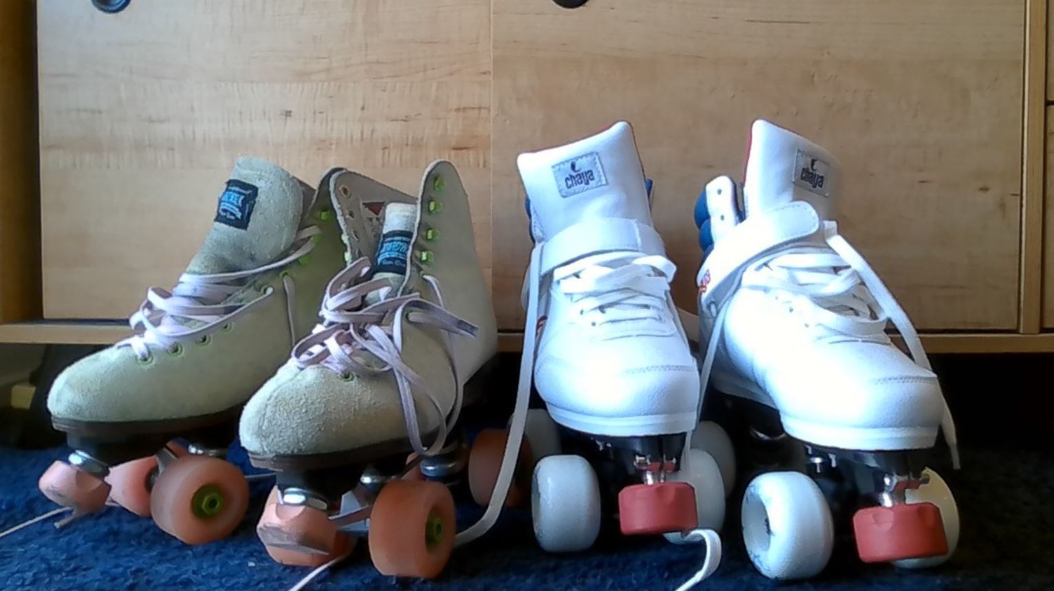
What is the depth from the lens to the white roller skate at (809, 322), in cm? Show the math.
Opposite edges: (754, 120), (878, 563)
Actual span across the line of sight: about 32.6 cm
Span in pixels = sqrt((878 - 754)^2 + (563 - 120)^2) = 460 px
Focal length: about 810 px
Distance from the camera = focal length * actual span / span in pixels = 810 * 32.6 / 460 = 57.4 cm
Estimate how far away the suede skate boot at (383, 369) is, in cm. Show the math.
Opposite edges: (433, 163), (347, 553)
Actual span across the line of sight: about 25.8 cm
Span in pixels = sqrt((433 - 347)^2 + (553 - 163)^2) = 399 px
Distance from the camera = focal length * actual span / span in pixels = 810 * 25.8 / 399 = 52.4 cm
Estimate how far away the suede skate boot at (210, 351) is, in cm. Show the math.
Opposite edges: (264, 160), (125, 509)
Actual span across the line of sight: about 28.5 cm
Span in pixels = sqrt((264 - 125)^2 + (509 - 160)^2) = 376 px
Distance from the camera = focal length * actual span / span in pixels = 810 * 28.5 / 376 = 61.4 cm
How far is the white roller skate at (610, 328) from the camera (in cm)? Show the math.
Opposite edges: (612, 124), (630, 530)
Actual span across the line of sight: about 30.1 cm
Span in pixels = sqrt((630 - 612)^2 + (530 - 124)^2) = 406 px
Distance from the camera = focal length * actual span / span in pixels = 810 * 30.1 / 406 = 60.1 cm
